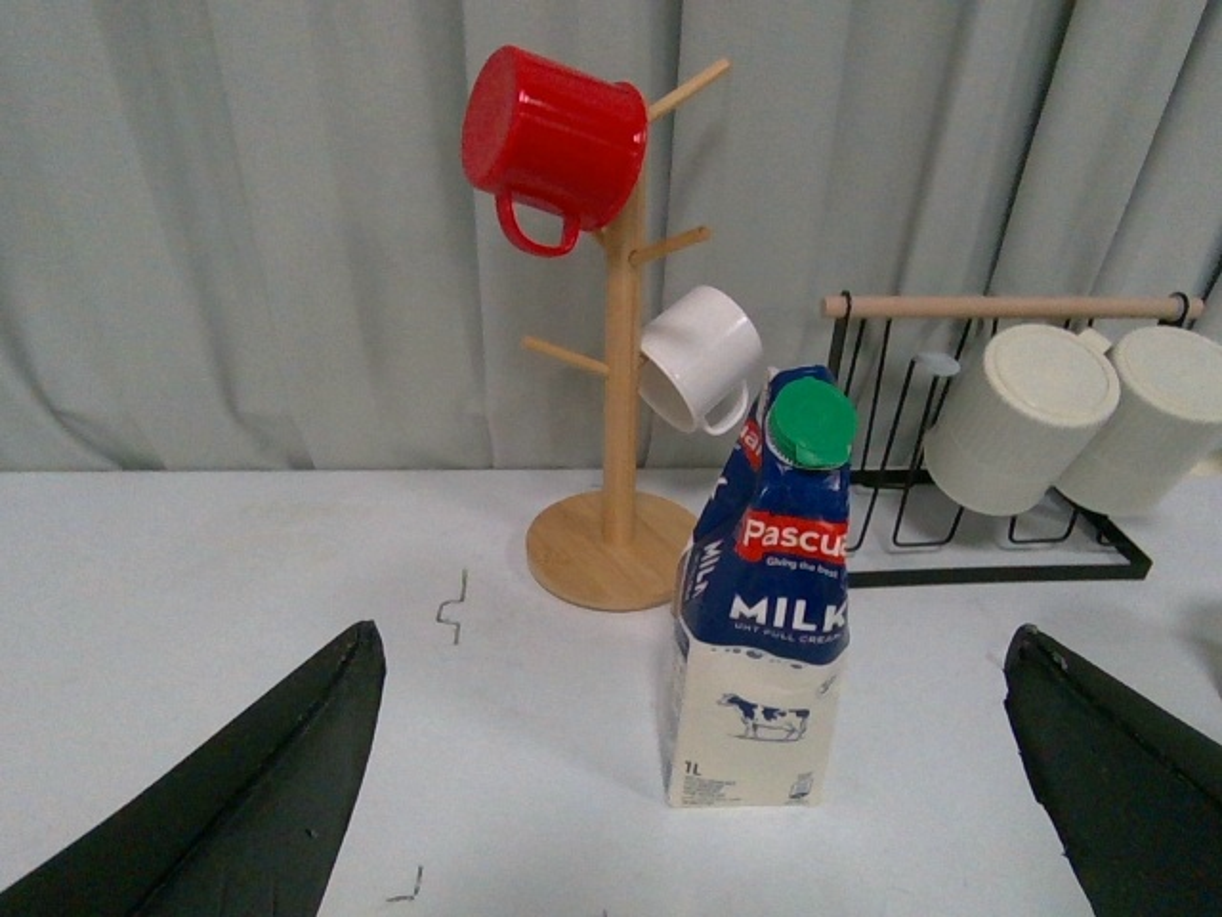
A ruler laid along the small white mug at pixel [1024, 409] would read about 12.2 centimeters.
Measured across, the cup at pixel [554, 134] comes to 8.9 centimeters.
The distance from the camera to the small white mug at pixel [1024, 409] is 40.7 centimeters.
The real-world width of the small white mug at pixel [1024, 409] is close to 7.5 centimeters.
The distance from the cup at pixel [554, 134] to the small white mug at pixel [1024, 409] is 28.2 centimeters.
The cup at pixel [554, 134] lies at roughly 34.3 centimeters from the camera.
